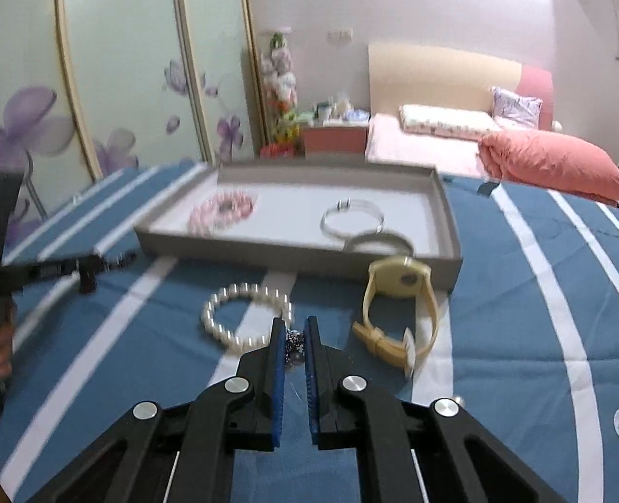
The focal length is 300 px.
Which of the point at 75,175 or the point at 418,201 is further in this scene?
the point at 75,175

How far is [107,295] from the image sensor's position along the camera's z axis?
0.253 meters

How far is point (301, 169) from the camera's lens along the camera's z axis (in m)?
0.416

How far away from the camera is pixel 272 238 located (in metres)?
0.311

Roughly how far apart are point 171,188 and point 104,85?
2.893 feet

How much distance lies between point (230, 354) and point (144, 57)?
1.437 meters

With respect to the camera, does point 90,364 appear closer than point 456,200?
Yes

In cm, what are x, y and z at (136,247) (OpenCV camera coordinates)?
(-21.0, -0.5, 32.0)

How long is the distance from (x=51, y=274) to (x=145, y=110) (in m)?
1.262

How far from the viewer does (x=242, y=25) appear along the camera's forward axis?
5.635ft

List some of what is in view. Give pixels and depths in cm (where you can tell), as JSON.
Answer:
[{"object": "dangling earring", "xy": [293, 346]}, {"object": "tray", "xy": [295, 255], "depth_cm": 24.6}]

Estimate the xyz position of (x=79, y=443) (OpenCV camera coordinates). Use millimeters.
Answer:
(-158, 135, 127)

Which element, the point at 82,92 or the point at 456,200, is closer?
the point at 456,200

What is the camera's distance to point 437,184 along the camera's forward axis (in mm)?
342

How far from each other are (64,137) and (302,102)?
179.5 centimetres

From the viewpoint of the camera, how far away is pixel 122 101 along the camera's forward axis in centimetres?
95.9

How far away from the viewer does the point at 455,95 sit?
1732 millimetres

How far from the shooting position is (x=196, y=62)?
1313mm
